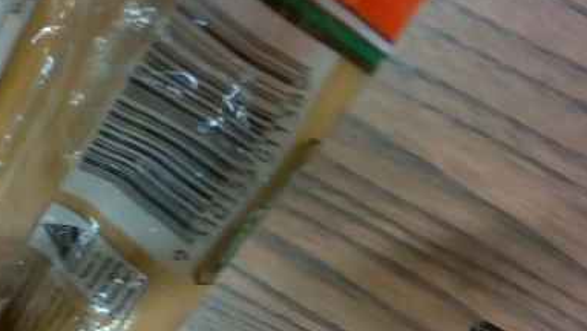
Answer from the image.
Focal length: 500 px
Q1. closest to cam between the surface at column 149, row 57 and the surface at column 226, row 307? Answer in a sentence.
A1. Looking at the surface at column 149, row 57 and the surface at column 226, row 307, the camera sits closer to the surface at column 149, row 57.

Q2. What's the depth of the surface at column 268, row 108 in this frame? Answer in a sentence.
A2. Seen from the camera, the surface at column 268, row 108 lies at a depth of 3.8 inches.

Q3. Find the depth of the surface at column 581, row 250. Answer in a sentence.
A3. Seen from the camera, the surface at column 581, row 250 lies at a depth of 4.6 inches.

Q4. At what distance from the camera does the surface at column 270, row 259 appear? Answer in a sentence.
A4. The surface at column 270, row 259 lies at roughly 4.3 inches from the camera.

